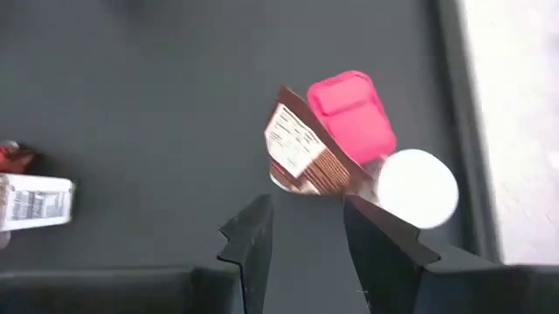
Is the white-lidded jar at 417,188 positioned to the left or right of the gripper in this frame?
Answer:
Right, no doubt.
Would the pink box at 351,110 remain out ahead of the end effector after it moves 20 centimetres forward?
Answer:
No
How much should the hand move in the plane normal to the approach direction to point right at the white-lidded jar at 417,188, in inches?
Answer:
To line the gripper up with the white-lidded jar at 417,188 in its own frame, it should move 2.9 inches to the right and 0.9 inches down.
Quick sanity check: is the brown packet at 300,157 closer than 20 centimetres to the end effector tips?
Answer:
Yes
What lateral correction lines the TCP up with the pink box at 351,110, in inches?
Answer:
For the pink box at 351,110: 1.6 inches to the right.
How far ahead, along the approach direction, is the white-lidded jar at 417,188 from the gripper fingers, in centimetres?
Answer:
Approximately 6.0 centimetres.
